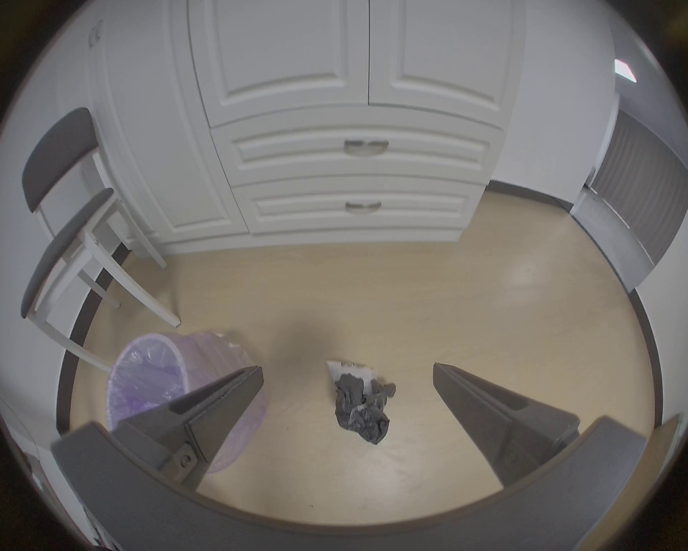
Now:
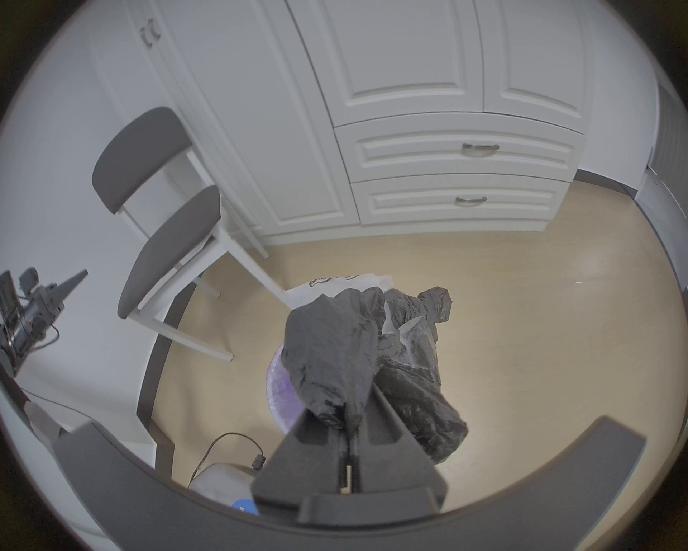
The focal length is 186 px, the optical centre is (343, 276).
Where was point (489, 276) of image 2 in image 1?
[385, 289]
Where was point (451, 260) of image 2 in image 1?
[343, 273]
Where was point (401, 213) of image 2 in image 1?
[290, 221]
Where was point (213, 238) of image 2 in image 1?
[81, 242]
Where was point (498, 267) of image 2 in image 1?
[397, 280]
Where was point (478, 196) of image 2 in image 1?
[371, 201]
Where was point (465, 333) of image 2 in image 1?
[347, 356]
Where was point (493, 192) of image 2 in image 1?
[389, 197]
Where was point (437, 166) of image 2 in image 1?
[319, 167]
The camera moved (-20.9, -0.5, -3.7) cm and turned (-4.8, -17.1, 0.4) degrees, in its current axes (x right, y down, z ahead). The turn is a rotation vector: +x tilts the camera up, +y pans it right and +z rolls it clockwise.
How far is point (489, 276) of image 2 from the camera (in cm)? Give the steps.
Match in image 1: (385, 289)
Lens distortion: too large to triangulate
Depth ≈ 53.3 cm
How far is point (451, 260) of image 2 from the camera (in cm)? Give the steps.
Match in image 1: (343, 273)
Lens distortion: too large to triangulate
Depth ≈ 60.8 cm
